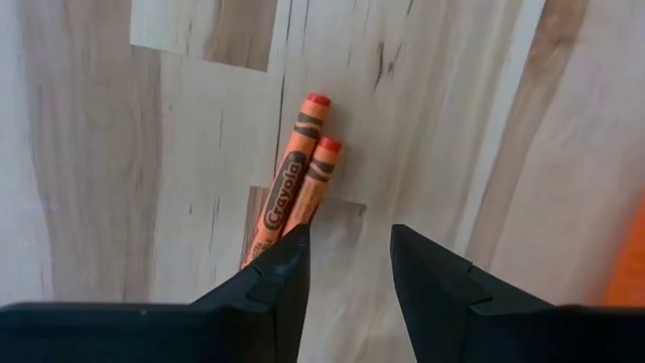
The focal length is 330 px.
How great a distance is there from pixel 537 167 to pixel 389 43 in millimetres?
75

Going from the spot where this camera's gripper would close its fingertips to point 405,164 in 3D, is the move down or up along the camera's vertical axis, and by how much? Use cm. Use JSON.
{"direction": "up", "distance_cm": 2.6}

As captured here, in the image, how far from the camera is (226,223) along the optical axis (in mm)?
122

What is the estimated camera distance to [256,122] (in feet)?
0.371

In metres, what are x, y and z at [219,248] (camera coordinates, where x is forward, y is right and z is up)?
(0.124, -0.040, -0.024)

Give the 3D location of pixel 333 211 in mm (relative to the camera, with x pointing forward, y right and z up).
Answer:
(124, 3, -10)

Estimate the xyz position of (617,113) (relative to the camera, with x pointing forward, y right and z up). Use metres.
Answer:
(0.122, 0.111, 0.027)

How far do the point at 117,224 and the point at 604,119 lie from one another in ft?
0.612

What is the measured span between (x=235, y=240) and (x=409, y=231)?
0.065 m

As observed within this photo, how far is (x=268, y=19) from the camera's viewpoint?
10.5 centimetres

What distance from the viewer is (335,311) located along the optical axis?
0.136 meters

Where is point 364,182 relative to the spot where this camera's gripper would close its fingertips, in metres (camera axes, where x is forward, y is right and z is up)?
(0.012, 0.005, 0.020)

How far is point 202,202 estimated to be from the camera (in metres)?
0.119

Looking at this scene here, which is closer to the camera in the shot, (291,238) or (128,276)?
(291,238)

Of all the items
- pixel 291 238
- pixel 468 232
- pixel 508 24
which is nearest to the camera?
pixel 291 238

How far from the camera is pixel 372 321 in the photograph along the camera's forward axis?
0.139 metres

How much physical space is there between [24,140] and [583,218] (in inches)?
8.31

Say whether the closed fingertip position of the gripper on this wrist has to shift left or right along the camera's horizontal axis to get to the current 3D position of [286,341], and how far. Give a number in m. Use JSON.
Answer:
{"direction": "left", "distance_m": 0.018}

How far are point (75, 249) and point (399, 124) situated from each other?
0.128 m

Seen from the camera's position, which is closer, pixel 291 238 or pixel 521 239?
pixel 291 238

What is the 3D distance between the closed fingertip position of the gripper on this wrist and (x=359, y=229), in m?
0.018

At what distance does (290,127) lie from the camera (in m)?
0.114

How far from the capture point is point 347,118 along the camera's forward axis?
115 mm

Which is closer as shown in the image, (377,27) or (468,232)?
(377,27)

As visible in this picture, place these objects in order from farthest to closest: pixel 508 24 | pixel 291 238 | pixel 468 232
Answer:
1. pixel 468 232
2. pixel 508 24
3. pixel 291 238

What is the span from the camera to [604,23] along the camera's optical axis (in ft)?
0.371

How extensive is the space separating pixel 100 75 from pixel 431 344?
0.125 m
